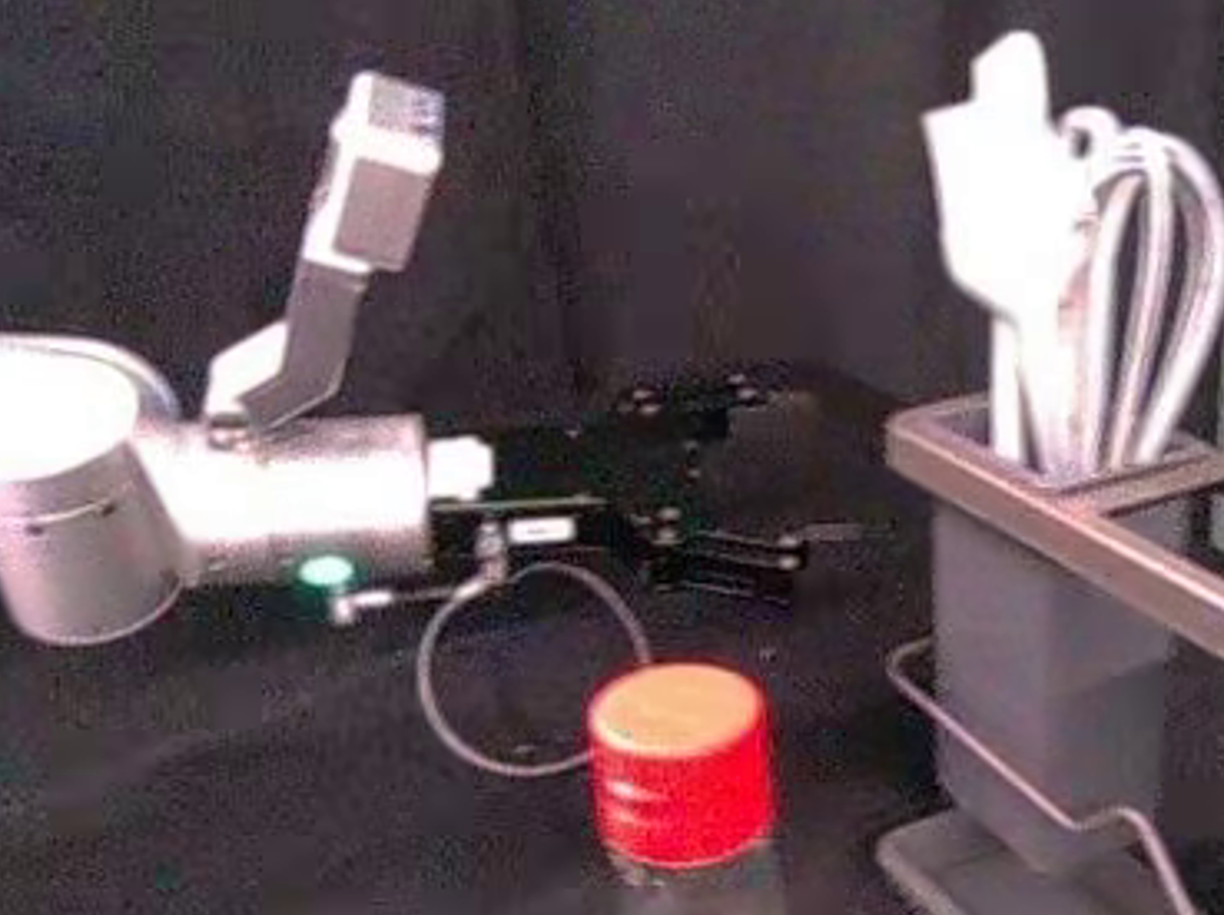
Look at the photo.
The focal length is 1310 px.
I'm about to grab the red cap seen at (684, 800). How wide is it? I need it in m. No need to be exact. 0.03m
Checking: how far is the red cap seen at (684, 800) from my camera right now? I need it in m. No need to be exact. 0.21m
